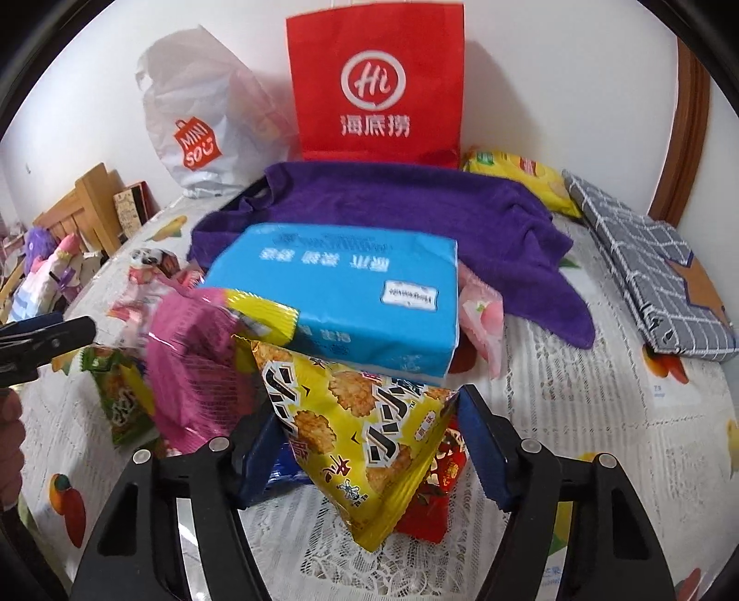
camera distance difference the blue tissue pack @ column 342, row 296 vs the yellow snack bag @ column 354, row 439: 5.4 centimeters.
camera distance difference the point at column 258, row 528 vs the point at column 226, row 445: 3.7 centimeters.
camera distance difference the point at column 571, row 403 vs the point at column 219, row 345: 3.5 centimeters.
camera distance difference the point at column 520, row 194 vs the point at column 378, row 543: 21.1 centimeters.
